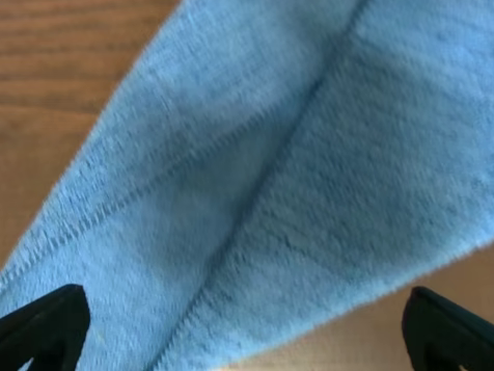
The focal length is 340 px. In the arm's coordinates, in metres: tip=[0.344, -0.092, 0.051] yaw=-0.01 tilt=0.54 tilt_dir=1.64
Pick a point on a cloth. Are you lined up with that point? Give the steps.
Cloth: at (329, 141)
Where the gripper would land: (246, 273)
Gap right in the image: about 0.034 m
Gap up in the image: about 0.056 m
Image right, in the arm's axes = (cos(yaw), sin(yaw)) = (cos(-0.01), sin(-0.01)) = (1.000, -0.010)
Image up, in the arm's axes = (-sin(yaw), cos(yaw)) = (0.010, 1.000)
Move = gap right * image right + gap up * image up = 0.034 * (1.000, -0.010) + 0.056 * (0.010, 1.000) = (0.035, 0.056) m
Target = tip + move = (0.344, -0.092) + (0.035, 0.056) = (0.379, -0.036) m
Distance to move = sqrt(0.035^2 + 0.056^2) = 0.066 m
Lined up (within 0.02 m)? 0.066 >= 0.02, so no
